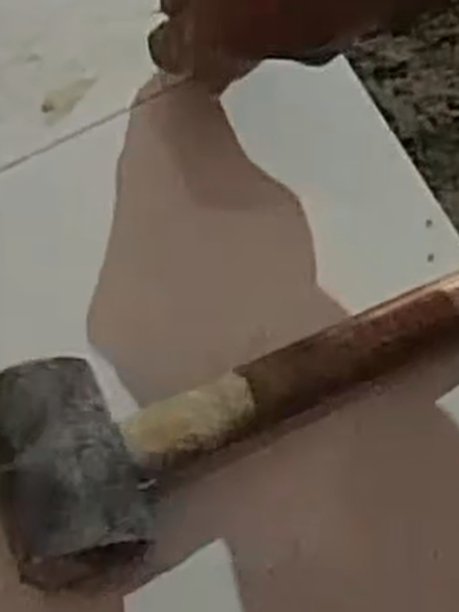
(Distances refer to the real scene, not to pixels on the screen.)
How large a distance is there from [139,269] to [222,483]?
0.103 metres

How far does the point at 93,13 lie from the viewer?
0.486 m

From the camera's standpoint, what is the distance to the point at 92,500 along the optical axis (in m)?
0.358

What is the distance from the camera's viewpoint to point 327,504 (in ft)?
1.388

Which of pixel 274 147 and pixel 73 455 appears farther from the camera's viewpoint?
pixel 274 147

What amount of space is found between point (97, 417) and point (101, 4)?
0.211m

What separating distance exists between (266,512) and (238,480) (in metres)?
0.018

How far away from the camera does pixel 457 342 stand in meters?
0.434

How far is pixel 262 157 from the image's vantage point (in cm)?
46.6

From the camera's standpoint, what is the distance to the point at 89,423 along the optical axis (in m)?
0.374

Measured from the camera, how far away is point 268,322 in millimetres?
458

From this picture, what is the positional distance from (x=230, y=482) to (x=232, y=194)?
137 mm

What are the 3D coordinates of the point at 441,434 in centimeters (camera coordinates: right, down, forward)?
(9.0, 5.5, 43.6)

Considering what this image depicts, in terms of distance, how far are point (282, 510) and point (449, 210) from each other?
0.512 ft

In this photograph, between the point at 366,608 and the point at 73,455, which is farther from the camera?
the point at 366,608

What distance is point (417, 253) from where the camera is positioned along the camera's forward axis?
456 mm

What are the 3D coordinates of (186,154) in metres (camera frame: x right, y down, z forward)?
(-0.020, -0.068, 0.472)

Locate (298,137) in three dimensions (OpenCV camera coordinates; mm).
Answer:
(31, -74, 471)

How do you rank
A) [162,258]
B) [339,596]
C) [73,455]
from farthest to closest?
[162,258]
[339,596]
[73,455]

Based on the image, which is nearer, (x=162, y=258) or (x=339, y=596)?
(x=339, y=596)

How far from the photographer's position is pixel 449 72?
0.500m

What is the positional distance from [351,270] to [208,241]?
66 millimetres

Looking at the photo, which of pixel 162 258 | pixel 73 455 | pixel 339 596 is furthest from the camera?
pixel 162 258
